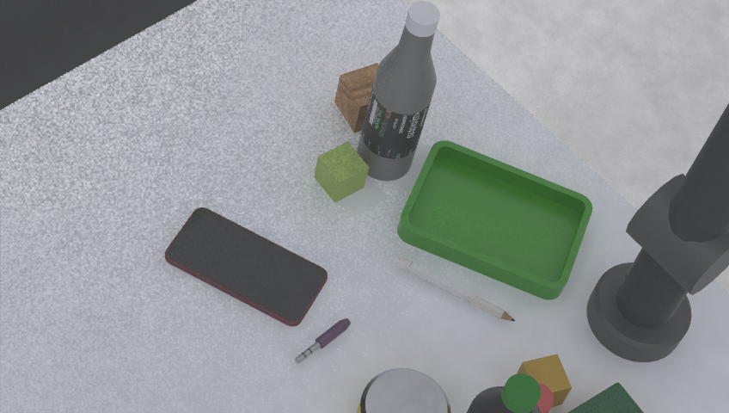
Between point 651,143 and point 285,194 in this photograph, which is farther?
point 651,143

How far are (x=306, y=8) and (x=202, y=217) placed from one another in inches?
12.45

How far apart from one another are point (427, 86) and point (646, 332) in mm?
323

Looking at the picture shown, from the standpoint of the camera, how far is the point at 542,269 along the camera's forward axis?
144.1 cm

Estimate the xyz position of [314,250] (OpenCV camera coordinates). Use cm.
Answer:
(-5.1, 4.5, 141.5)

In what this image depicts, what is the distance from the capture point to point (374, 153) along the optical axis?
56.88 inches

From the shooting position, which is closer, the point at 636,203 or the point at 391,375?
the point at 391,375

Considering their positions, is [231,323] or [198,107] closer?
[231,323]

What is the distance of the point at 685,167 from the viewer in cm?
270.2

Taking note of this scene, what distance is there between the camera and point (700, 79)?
2.83 metres

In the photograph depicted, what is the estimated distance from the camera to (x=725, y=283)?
8.410 ft

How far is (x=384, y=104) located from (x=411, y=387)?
0.28m

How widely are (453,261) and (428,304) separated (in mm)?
58

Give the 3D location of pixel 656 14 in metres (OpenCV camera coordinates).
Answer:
(0.607, -0.399, 2.919)

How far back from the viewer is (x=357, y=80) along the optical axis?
1.49 metres

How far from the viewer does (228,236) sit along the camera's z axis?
1.40 metres

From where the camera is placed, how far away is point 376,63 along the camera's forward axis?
4.937 feet

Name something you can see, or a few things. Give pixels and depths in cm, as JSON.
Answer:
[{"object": "bottle", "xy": [401, 97], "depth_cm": 136.2}, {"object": "cube", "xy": [341, 172], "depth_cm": 142.7}]
